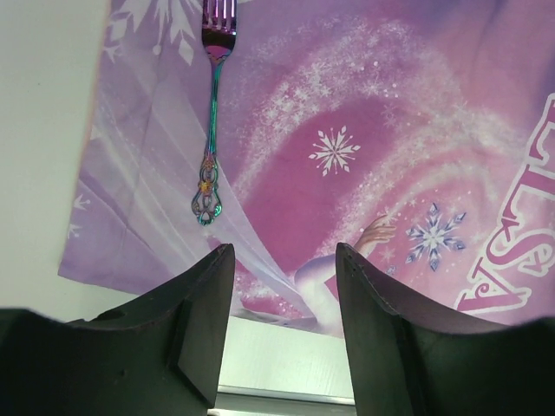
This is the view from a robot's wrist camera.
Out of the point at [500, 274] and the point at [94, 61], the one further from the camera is the point at [500, 274].
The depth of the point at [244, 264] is 31.1 cm.
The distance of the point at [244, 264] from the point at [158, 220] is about 8.6 cm.
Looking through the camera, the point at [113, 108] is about 26.8 cm away.
